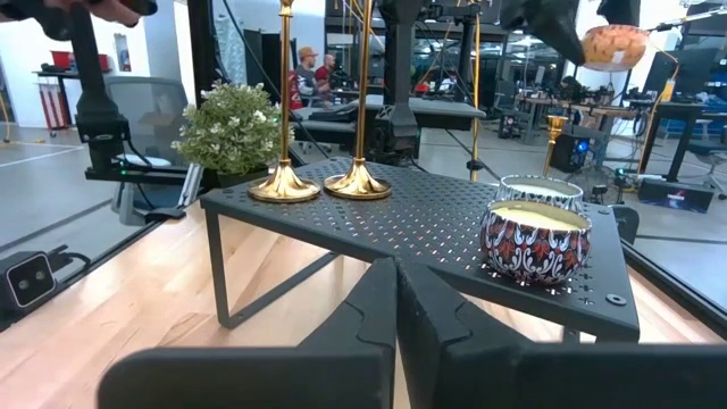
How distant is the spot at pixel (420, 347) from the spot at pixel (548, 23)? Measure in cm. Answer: 47 cm
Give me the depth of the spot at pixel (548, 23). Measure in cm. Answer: 42 cm
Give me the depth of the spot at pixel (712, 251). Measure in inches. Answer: 105 in
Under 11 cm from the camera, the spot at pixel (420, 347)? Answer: yes
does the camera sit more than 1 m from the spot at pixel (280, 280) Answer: no
